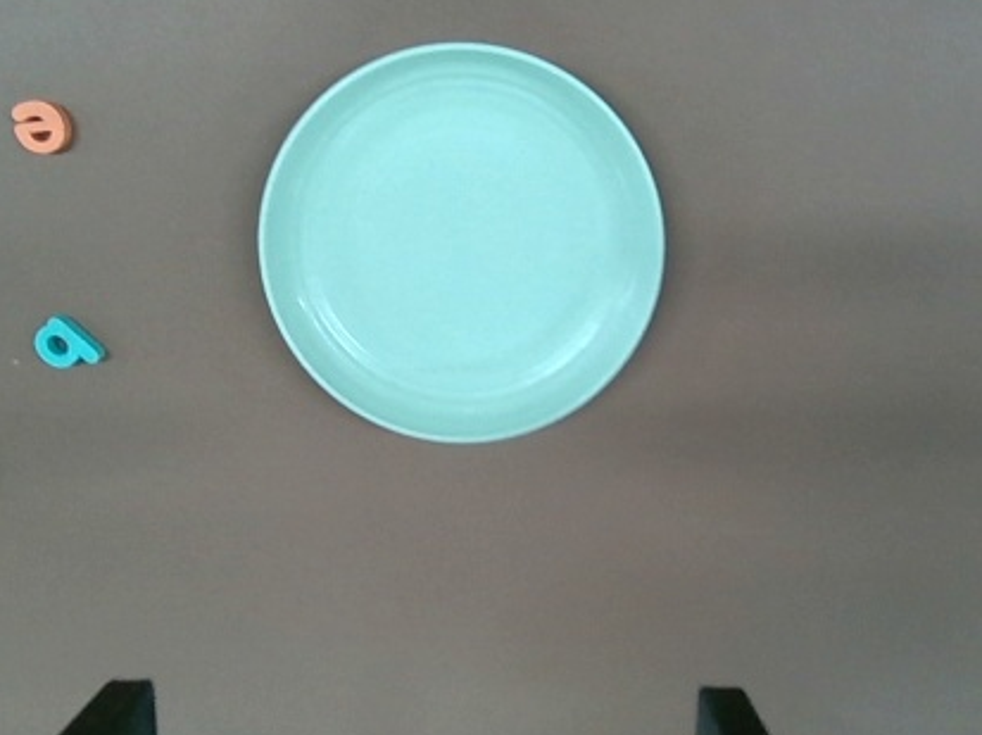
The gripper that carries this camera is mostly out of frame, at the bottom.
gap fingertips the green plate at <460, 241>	329 millimeters
